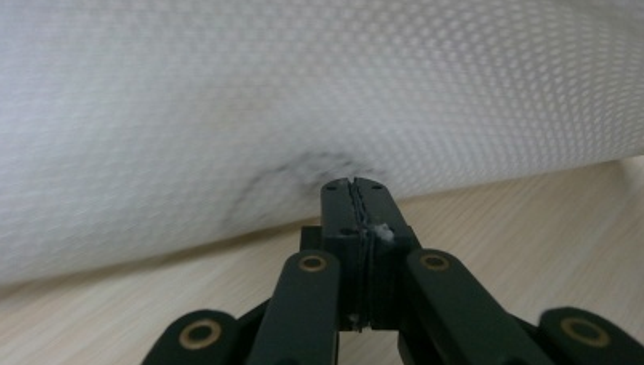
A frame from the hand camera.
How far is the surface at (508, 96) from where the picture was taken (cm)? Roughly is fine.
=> about 11 cm
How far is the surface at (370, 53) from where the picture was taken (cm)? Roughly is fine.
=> about 9 cm
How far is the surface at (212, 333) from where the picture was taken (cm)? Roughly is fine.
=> about 5 cm
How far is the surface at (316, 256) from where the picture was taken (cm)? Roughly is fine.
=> about 7 cm
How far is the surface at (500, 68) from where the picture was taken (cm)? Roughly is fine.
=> about 10 cm
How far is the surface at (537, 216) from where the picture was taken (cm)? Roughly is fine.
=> about 15 cm
